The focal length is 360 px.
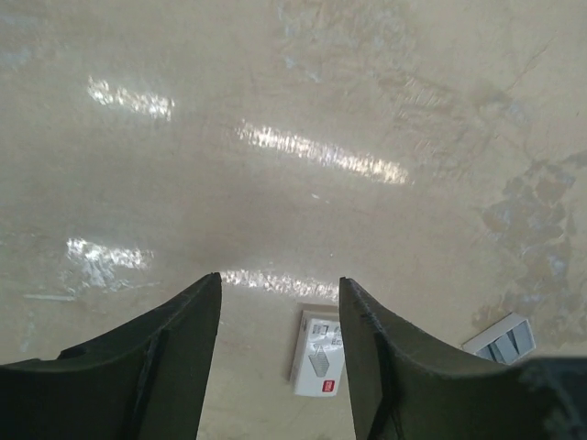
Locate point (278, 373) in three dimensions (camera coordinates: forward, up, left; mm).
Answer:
(247, -104, 15)

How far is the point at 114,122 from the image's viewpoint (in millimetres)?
198

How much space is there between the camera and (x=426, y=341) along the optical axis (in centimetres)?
8.1

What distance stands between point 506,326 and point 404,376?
0.267 meters

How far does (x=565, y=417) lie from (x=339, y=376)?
227mm

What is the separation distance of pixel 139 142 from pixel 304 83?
0.342 ft

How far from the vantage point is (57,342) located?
0.682 feet

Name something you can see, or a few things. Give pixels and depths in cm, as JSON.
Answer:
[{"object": "white tag", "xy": [320, 352], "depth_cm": 23.5}, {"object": "staples", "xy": [503, 340], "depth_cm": 27.7}]

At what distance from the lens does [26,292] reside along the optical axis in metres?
0.200

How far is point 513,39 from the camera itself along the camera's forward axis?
0.253m

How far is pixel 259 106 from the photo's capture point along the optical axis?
0.216m

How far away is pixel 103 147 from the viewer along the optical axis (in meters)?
0.198

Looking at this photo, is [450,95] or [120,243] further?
[450,95]

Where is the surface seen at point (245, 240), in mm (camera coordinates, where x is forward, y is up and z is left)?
(227, -11, 34)

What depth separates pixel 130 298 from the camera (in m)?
0.214

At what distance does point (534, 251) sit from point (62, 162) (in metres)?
0.339

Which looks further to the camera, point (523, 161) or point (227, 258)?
point (523, 161)

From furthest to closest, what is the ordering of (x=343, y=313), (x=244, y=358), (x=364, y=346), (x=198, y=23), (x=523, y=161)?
1. (x=523, y=161)
2. (x=244, y=358)
3. (x=198, y=23)
4. (x=343, y=313)
5. (x=364, y=346)
